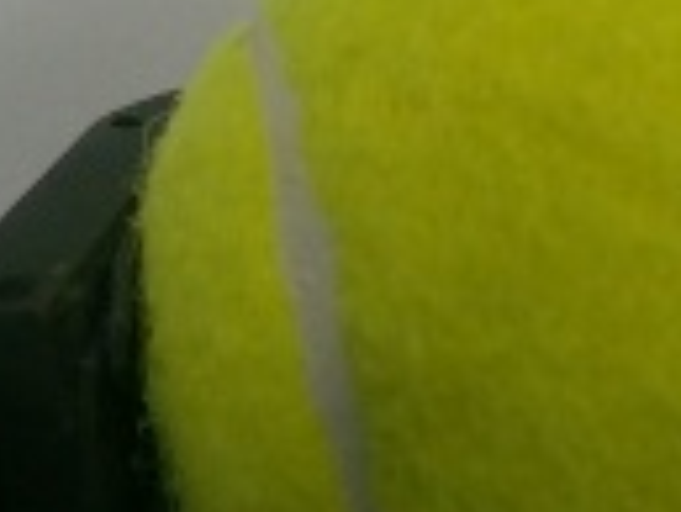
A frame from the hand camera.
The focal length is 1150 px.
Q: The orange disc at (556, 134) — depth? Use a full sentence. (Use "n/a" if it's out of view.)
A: n/a
